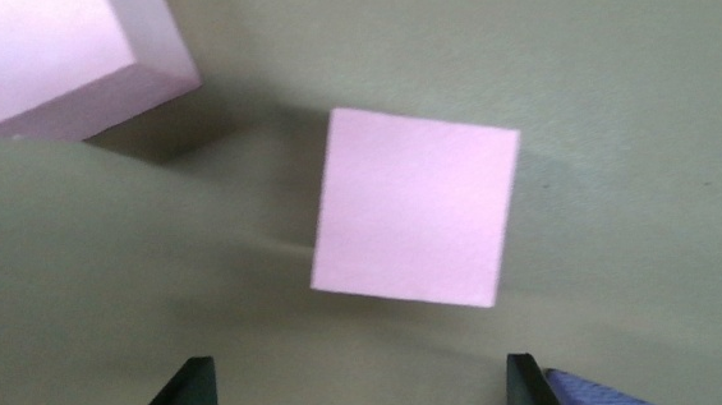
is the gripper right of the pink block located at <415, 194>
No
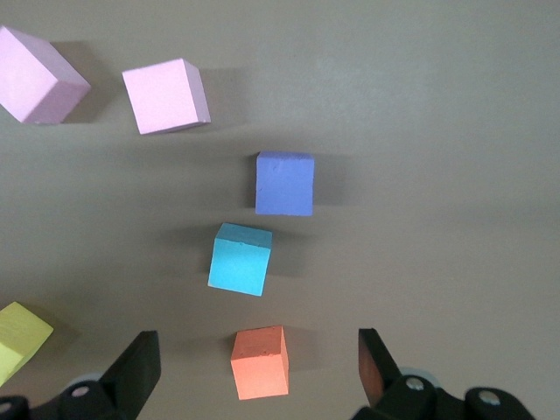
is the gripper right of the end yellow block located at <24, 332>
Yes
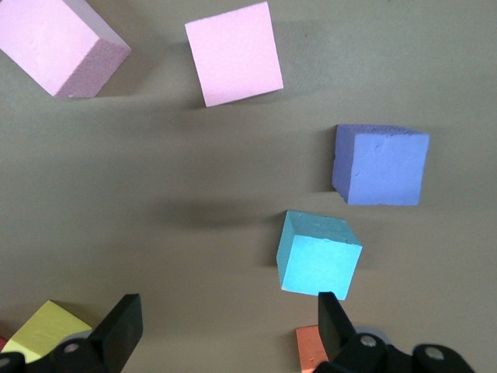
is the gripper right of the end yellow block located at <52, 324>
Yes
